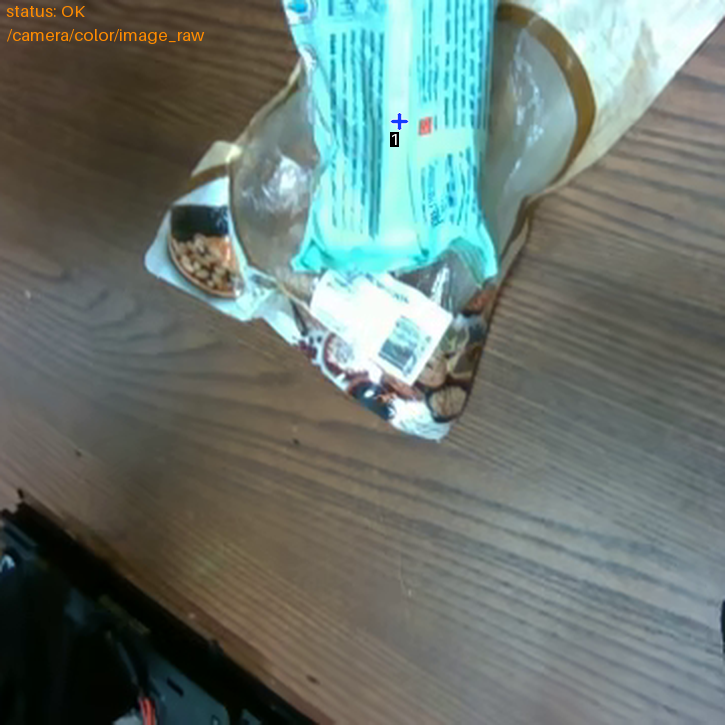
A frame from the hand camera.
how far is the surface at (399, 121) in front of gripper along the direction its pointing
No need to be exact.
132mm

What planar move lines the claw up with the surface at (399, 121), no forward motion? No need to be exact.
left by 4mm; up by 55mm

